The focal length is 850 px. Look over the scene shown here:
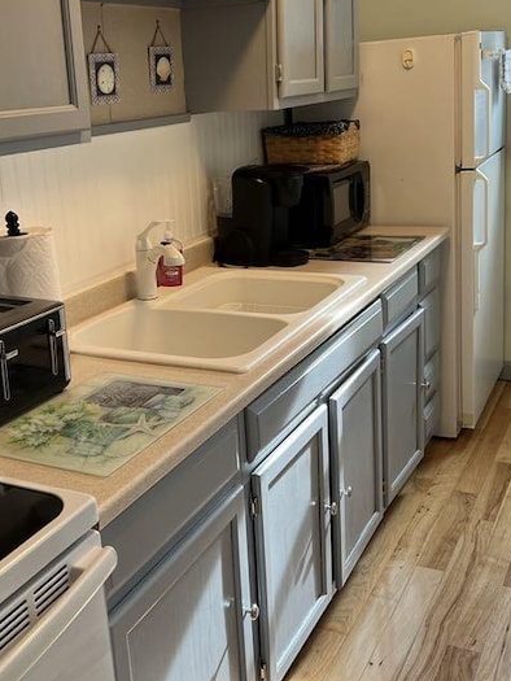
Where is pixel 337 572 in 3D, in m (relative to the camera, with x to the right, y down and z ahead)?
(0.23, 0.65, 2.45)

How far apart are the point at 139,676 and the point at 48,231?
0.96 m

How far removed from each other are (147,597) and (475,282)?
2257 millimetres

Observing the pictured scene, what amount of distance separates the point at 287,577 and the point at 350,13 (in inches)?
80.1

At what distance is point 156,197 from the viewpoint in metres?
2.58

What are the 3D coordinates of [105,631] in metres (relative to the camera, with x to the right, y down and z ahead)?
(-0.22, 0.43, 1.27)

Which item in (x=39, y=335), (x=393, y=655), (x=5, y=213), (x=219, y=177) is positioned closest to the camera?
(x=39, y=335)

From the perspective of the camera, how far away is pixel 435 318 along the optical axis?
3.31 meters

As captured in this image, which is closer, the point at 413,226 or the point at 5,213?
the point at 5,213

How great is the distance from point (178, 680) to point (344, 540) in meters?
0.93

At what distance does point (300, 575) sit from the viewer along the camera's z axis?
7.12ft

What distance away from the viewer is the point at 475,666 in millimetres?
2299

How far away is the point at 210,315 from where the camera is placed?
2290mm

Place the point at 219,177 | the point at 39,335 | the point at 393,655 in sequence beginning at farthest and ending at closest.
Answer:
the point at 219,177
the point at 393,655
the point at 39,335

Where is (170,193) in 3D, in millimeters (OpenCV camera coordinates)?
(-271, -468, 2661)

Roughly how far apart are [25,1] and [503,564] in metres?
2.16

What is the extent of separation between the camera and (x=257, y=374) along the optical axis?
180cm

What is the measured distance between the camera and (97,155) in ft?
7.52

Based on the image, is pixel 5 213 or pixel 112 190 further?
pixel 112 190

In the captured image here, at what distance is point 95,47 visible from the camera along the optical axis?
2201mm

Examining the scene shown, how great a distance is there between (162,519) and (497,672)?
1227 millimetres

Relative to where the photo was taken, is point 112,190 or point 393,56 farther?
point 393,56

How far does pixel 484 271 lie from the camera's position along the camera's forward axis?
3550 millimetres
